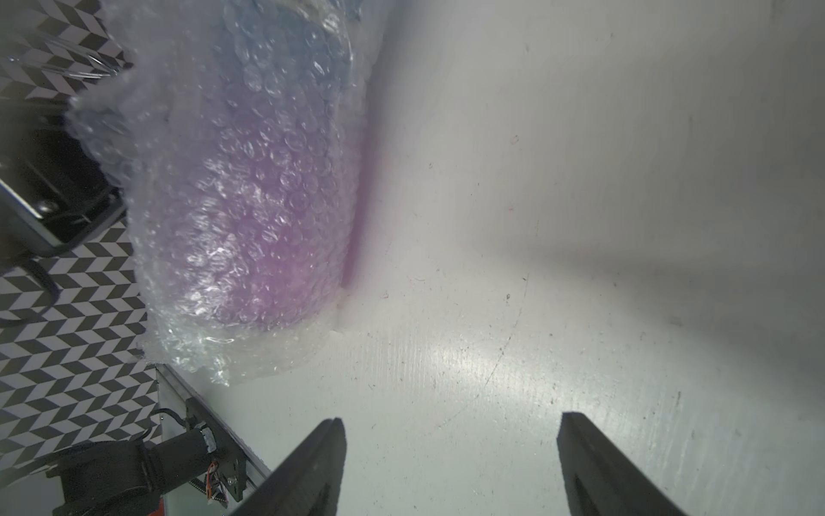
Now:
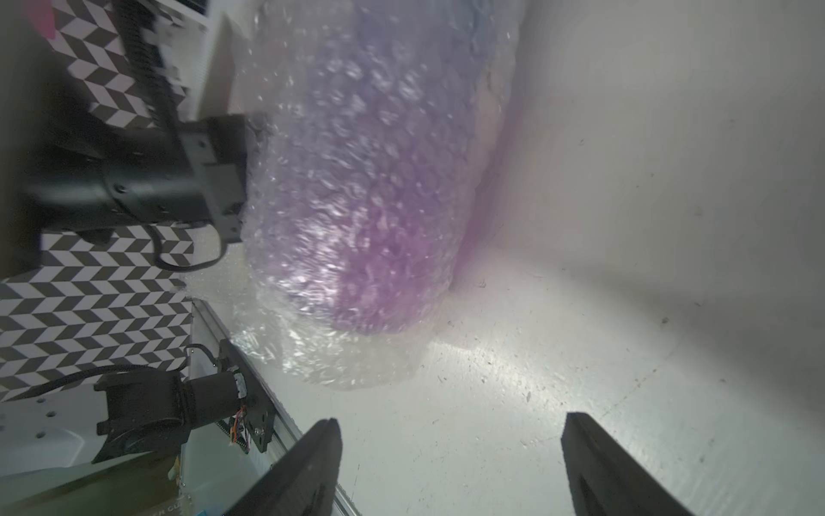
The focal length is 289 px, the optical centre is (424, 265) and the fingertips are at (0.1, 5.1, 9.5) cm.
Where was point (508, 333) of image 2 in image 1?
[410, 333]
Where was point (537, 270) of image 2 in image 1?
[420, 274]
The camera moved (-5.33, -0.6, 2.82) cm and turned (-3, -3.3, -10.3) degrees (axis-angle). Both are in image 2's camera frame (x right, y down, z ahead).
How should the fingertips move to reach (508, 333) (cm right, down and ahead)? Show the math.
Match in image 1: (410, 333)
Lens distortion: small
Without the rotation = (410, 333) rotated by (3, 3.3, 10.3) degrees = (416, 315)
Disparity in x = 416 - 508 = -92 px
Pixels from centre = 416 - 424 = -8 px
Depth = (focal length · move right - pixels from centre · move ahead) / disparity = (289 · (-5.33) - (-8) · 2.82) / (-92) = (-1540.37 - (-22.56)) / (-92) = -1517.81 / (-92) = 16.5 cm
Right of the camera ≈ 4.8 cm
Down from the camera ≈ 3.6 cm
From the fingertips = (right, down, depth) - fingertips = (4.8, 3.6, 16.5) - (0.1, 5.1, 9.5) = (4.7, -1.5, 7.0) cm
Is that point where the fingertips would close? no
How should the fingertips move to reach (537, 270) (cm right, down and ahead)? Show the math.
Match in image 1: (420, 274)
Lens distortion: small
Without the rotation = (420, 274) rotated by (3, 3.3, 10.3) degrees = (436, 260)
Disparity in x = 436 - 537 = -101 px
Pixels from centre = 436 - 424 = 12 px
Depth = (focal length · move right - pixels from centre · move ahead) / disparity = (289 · (-5.33) - 12 · 2.82) / (-101) = (-1540.37 - 33.84) / (-101) = -1574.21 / (-101) = 15.6 cm
Right of the camera = (x - centre x) · depth / focal length = (537 - 424) · 15.6 / 289 = 6.1 cm
Down from the camera = (y - centre y) · depth / focal length = (270 - 265) · 15.6 / 289 = 0.3 cm
From the fingertips = (right, down, depth) - fingertips = (6.1, 0.3, 15.6) - (0.1, 5.1, 9.5) = (6.0, -4.8, 6.1) cm
Is that point where the fingertips would close? no
